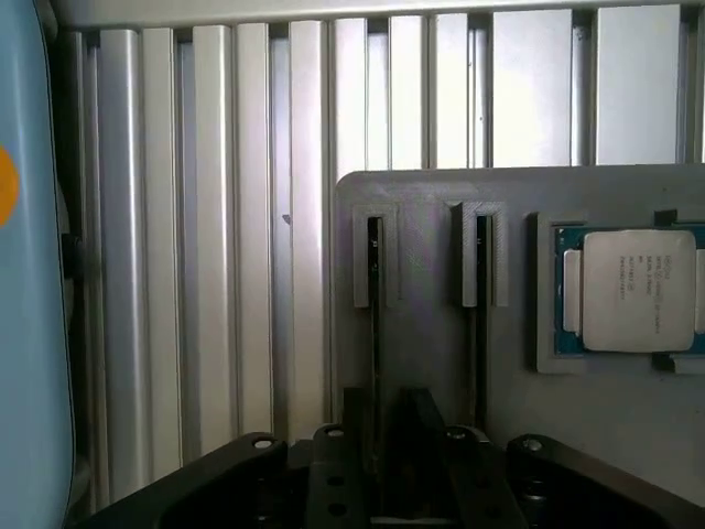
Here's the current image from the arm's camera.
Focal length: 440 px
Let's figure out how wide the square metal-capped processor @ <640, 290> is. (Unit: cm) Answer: 3.7 cm.
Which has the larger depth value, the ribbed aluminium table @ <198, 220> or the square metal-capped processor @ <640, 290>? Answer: The ribbed aluminium table.
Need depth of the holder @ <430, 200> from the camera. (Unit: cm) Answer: 16.6 cm.
